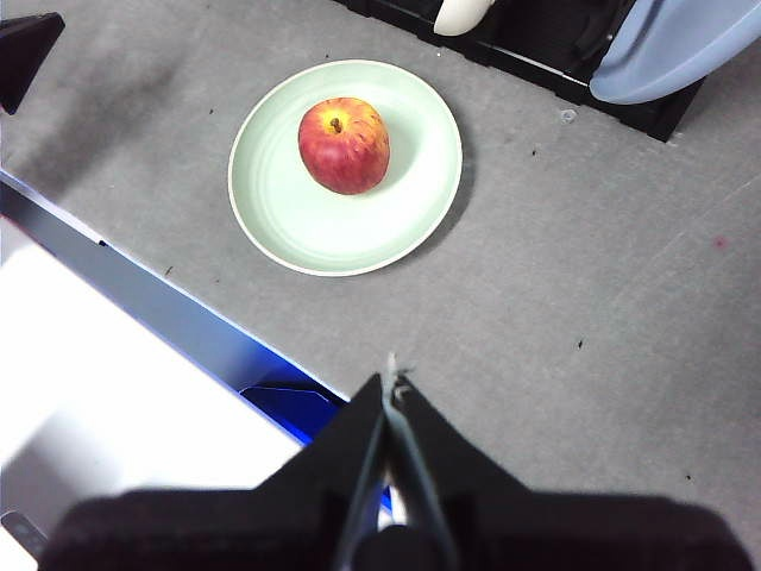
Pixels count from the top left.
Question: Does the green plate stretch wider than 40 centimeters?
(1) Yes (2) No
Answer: 2

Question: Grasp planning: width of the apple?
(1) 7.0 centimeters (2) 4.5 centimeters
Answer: 1

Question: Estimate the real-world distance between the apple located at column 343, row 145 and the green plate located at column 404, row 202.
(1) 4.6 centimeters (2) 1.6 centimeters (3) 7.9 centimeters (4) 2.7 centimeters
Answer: 3

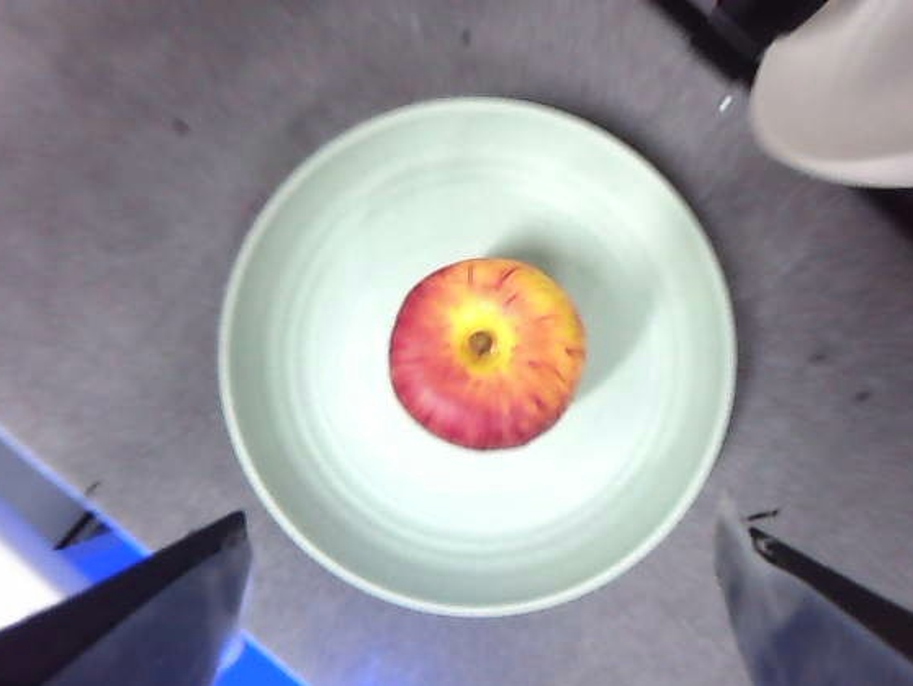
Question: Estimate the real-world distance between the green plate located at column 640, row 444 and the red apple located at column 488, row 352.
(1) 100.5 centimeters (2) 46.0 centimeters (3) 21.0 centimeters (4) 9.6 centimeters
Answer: 4

